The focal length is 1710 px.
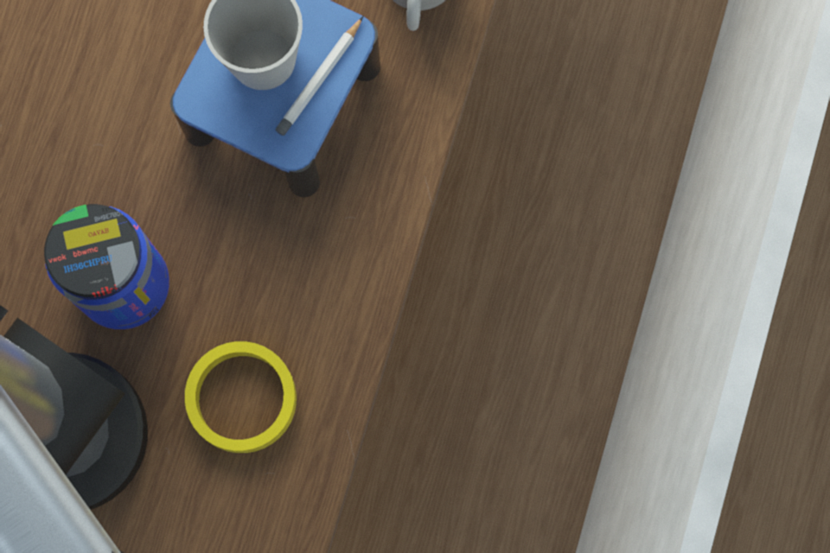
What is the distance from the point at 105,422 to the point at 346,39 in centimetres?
38.2

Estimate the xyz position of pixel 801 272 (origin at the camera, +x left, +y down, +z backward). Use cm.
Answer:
(-49.2, -0.5, -217.7)

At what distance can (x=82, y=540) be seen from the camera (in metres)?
1.037

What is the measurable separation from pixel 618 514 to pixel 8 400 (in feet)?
2.656

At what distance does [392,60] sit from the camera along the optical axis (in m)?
1.548

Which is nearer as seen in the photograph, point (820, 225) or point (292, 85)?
point (292, 85)

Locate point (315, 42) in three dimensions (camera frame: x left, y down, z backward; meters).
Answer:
(0.085, -0.199, -1.457)

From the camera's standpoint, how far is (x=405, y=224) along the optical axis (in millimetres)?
1519

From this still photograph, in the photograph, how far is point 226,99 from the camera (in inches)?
57.01

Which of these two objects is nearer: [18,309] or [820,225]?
[18,309]

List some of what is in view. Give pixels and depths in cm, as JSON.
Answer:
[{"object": "pencil", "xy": [317, 79], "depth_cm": 144.1}]

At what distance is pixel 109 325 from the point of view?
1478 mm

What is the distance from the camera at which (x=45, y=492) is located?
40.65 inches

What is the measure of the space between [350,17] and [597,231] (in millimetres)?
800

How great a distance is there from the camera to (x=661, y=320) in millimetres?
1851

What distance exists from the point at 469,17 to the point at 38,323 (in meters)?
0.473

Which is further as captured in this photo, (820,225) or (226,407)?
(820,225)

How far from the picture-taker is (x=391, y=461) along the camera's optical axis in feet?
7.004
